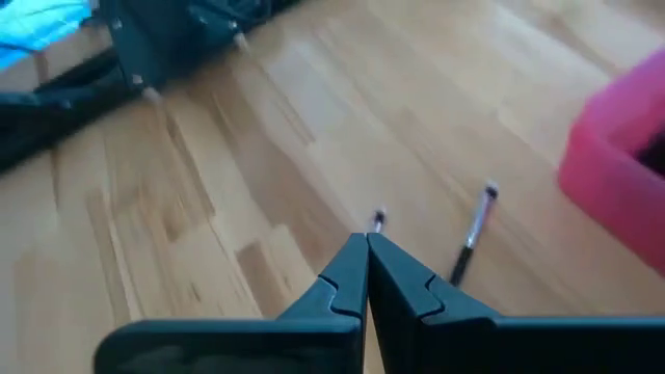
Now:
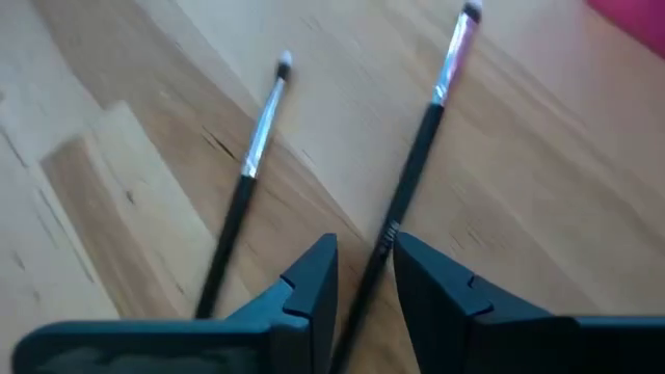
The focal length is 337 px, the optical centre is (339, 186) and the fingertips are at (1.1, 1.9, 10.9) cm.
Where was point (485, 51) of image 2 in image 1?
[501, 217]
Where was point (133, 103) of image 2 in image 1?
[289, 225]
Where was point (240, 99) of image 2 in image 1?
[354, 229]
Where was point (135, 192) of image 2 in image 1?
[289, 278]
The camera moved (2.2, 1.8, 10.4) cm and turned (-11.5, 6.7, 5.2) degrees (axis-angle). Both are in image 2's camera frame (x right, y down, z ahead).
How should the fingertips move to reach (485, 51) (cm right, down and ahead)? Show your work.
Match in image 1: (501, 217)
Lens distortion: small
Without the rotation = (501, 217) rotated by (11.5, -6.7, -5.2) degrees = (455, 137)
Parallax in y = 137 - 51 = 86 px
Pixels from centre = 137 - 186 = -49 px
Depth = (focal length * move down - pixels from centre * move ahead) / parallax = (337 * 1.8 - (-49) * 10.4) / 86 = (606.6 - (-509.6)) / 86 = 1116.2 / 86 = 13.0 cm
Right of the camera = (x - centre x) * depth / focal length = (485 - 339) * 13.0 / 337 = 5.6 cm
Down from the camera = (y - centre y) * depth / focal length = (51 - 186) * 13.0 / 337 = -5.2 cm
Offset = (right, down, depth) - fingertips = (5.6, -5.2, 13.0) - (1.1, 1.9, 10.9) = (4.5, -7.1, 2.1) cm
Is that point where the fingertips would close? no
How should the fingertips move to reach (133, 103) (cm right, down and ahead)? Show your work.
Match in image 1: (289, 225)
Lens distortion: small
Without the rotation = (289, 225) rotated by (11.5, -6.7, -5.2) degrees = (249, 164)
Parallax in x = 249 - 133 = 116 px
Pixels from centre = 249 - 339 = -90 px
Depth = (focal length * move right - pixels from centre * move ahead) / parallax = (337 * 2.2 - (-90) * 10.4) / 116 = (741.4 - (-936)) / 116 = 1677.4 / 116 = 14.5 cm
Right of the camera = (x - centre x) * depth / focal length = (133 - 339) * 14.5 / 337 = -8.9 cm
Down from the camera = (y - centre y) * depth / focal length = (103 - 186) * 14.5 / 337 = -3.6 cm
Offset = (right, down, depth) - fingertips = (-8.9, -3.6, 14.5) - (1.1, 1.9, 10.9) = (-10.0, -5.5, 3.6) cm
Is that point where the fingertips would close? no
